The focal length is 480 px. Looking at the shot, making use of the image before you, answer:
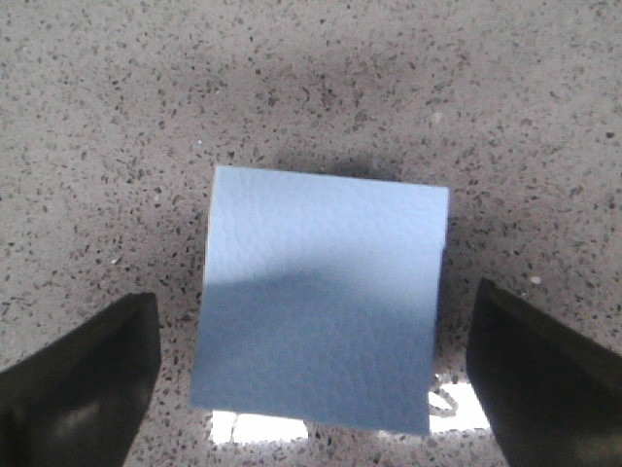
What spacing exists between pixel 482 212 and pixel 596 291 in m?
0.048

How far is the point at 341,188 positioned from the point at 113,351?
6.4 centimetres

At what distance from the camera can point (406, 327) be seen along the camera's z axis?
0.115 m

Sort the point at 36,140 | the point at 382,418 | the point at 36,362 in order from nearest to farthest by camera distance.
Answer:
the point at 36,362 → the point at 382,418 → the point at 36,140

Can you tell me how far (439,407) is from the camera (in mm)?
172

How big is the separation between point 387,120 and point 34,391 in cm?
15.1

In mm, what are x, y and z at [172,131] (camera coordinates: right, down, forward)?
(-55, -32, 189)

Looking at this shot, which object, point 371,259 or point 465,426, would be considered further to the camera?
point 465,426

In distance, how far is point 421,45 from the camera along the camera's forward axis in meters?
0.189

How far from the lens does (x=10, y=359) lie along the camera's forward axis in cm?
18.1

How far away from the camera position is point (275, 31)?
0.193 metres

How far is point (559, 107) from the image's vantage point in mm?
183

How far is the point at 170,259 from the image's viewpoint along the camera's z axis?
18.3cm

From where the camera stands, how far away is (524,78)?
185 millimetres

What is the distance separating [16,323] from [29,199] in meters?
0.047

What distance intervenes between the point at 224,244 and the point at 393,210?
4.3 centimetres

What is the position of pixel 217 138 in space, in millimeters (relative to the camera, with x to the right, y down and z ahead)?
(-37, -29, 188)

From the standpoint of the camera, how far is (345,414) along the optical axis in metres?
0.114

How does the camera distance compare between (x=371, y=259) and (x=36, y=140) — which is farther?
(x=36, y=140)

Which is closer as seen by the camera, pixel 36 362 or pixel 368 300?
pixel 36 362

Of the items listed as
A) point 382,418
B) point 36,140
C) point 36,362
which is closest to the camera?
point 36,362

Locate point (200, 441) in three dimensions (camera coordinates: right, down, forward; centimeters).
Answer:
(-4.0, 8.3, 17.4)
